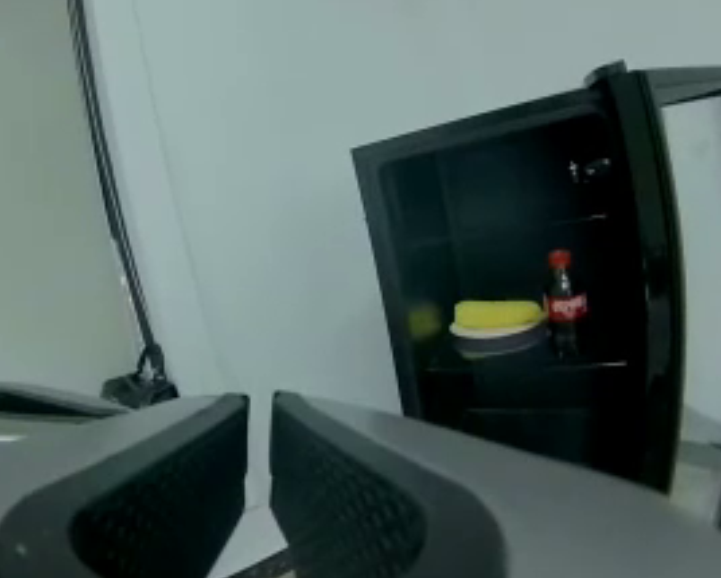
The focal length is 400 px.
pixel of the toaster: Can't see any toaster
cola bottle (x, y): (563, 291)
